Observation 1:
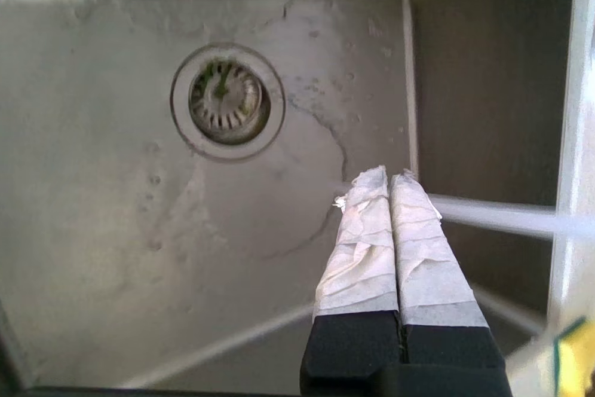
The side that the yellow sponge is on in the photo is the right.
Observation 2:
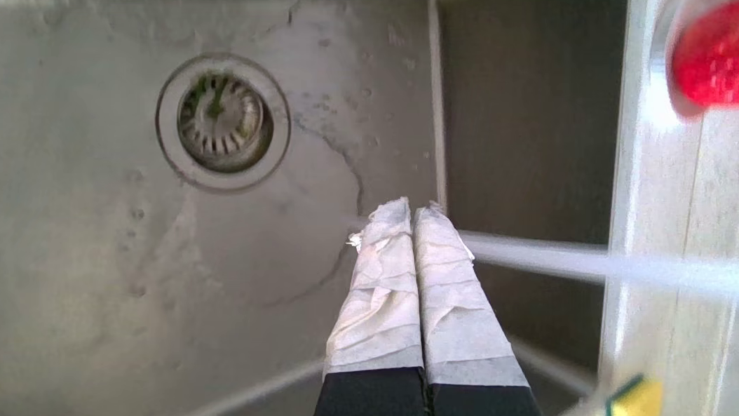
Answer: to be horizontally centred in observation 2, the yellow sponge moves left.
